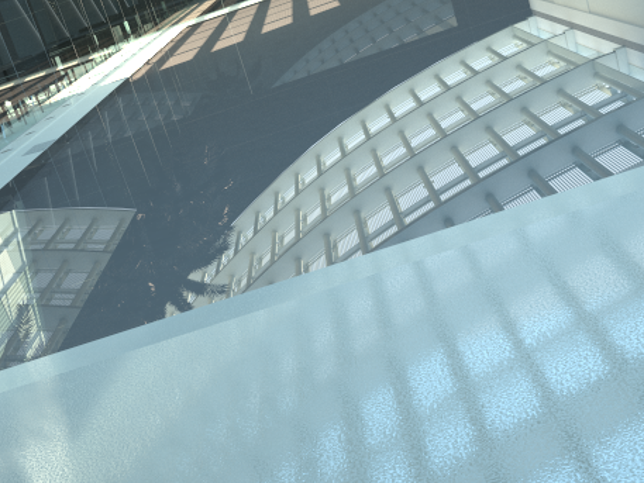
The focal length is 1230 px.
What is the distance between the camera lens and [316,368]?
4.74m

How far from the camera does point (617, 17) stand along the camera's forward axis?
1155 cm

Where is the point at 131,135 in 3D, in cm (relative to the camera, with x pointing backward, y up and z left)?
(-1528, 121, 227)

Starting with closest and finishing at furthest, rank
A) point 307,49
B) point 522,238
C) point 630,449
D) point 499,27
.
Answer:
point 630,449 → point 522,238 → point 499,27 → point 307,49

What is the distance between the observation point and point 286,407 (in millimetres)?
4415

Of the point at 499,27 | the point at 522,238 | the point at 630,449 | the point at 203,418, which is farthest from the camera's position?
the point at 499,27

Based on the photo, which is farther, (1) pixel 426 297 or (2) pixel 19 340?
(2) pixel 19 340

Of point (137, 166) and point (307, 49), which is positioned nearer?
point (137, 166)

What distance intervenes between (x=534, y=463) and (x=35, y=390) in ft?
9.93

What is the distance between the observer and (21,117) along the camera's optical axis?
20.6 metres

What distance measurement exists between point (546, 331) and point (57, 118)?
1778 cm

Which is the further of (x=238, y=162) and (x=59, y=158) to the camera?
(x=59, y=158)

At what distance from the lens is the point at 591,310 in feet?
14.4

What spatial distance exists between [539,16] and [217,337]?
8.83 metres

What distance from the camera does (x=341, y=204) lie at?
25.2 feet

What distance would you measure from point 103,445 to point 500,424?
1697mm

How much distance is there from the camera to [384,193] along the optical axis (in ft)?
25.0

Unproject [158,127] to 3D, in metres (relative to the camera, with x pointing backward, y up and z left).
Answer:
(-15.21, 1.31, 1.94)

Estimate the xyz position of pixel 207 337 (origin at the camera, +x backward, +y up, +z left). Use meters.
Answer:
(-5.64, -0.43, 0.52)

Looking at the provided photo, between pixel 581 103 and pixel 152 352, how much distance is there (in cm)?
386

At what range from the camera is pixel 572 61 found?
10.1 m

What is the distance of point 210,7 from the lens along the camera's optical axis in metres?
41.9

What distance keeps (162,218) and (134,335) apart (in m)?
3.07
